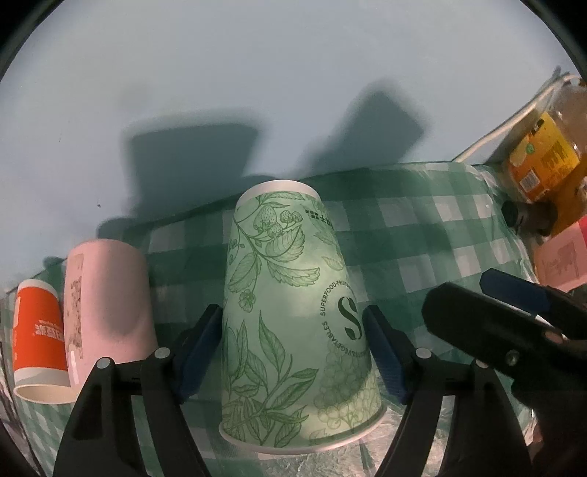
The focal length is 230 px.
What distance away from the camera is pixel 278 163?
0.166 m

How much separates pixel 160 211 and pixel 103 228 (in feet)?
0.214

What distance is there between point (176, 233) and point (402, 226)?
0.632ft

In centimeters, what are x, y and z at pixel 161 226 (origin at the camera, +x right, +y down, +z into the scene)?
(-11.4, -1.8, 17.2)

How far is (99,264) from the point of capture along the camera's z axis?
9.9cm

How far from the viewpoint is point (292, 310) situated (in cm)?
8.5

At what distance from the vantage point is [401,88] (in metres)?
0.115

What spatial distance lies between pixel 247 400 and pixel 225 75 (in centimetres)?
14.6

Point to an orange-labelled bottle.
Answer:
(547, 158)

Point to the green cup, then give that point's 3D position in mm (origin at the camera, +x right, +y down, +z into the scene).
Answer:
(294, 316), at (1, 26, 84)

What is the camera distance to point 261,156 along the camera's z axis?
0.154 metres

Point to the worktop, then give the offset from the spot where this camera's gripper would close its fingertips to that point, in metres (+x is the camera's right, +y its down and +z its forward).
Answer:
[433, 235], offset (0.130, -0.046, 0.048)

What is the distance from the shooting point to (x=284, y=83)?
0.102 metres

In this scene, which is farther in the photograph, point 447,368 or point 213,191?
point 213,191

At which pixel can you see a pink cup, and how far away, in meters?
[106, 312], 0.091 meters

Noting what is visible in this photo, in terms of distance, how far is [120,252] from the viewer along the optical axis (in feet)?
0.382

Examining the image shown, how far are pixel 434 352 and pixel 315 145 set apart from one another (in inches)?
7.45

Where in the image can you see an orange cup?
(39, 338)

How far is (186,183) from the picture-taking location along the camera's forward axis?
0.154 metres

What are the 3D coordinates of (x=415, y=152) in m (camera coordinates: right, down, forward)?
(0.125, -0.096, 0.188)

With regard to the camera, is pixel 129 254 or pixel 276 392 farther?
pixel 129 254

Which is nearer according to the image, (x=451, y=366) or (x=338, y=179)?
(x=451, y=366)
